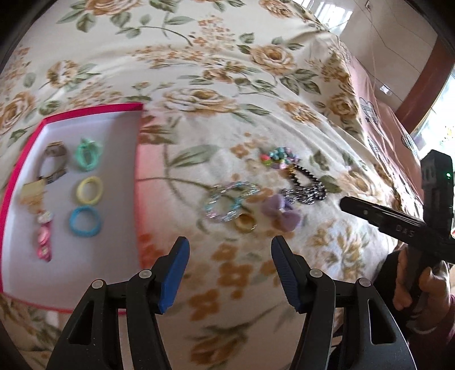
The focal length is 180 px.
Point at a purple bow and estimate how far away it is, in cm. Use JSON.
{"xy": [275, 207], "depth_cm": 19.9}
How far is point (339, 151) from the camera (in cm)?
34.8
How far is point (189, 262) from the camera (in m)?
0.151
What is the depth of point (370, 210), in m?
0.147
